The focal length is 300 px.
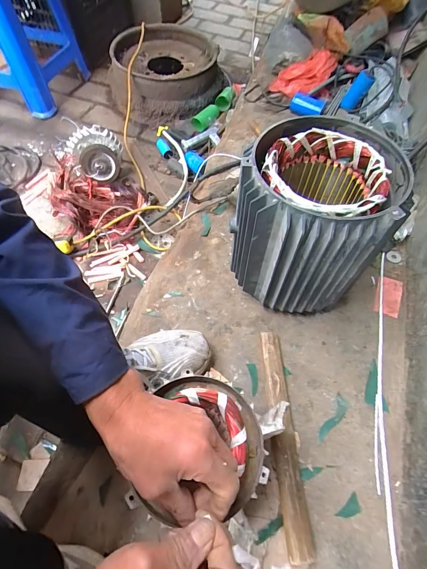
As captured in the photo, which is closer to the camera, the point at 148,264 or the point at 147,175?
the point at 148,264

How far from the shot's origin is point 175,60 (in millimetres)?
1287

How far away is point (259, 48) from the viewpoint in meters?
1.521

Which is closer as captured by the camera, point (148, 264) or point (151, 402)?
point (151, 402)

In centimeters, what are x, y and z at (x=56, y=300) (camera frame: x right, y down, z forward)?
(-14.0, 1.4, 27.1)

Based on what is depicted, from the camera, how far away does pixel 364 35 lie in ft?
3.062

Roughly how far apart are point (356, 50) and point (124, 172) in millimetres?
836

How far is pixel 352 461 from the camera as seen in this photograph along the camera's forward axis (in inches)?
18.98

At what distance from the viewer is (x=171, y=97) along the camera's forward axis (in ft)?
3.771

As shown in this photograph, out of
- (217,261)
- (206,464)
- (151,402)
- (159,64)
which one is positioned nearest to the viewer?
(206,464)

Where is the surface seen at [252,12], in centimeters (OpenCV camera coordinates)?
(20.7, -145.1, 162.2)

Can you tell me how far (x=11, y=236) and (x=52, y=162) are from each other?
971 mm

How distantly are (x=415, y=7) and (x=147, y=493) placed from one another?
4.996 feet

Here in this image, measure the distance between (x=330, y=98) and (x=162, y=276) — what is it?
0.829m

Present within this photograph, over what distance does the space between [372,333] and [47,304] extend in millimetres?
564

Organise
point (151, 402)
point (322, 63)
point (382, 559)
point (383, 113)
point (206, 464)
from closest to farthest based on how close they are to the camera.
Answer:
point (206, 464), point (151, 402), point (382, 559), point (383, 113), point (322, 63)

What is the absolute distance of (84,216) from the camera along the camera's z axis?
869 mm

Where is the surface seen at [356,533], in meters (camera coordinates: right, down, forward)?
(0.206, 0.358, 0.438)

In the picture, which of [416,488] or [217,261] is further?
[217,261]

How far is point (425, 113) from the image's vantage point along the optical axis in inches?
31.27

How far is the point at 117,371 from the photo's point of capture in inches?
11.17

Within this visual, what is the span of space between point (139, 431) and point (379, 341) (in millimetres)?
499

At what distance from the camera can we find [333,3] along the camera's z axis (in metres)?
1.011
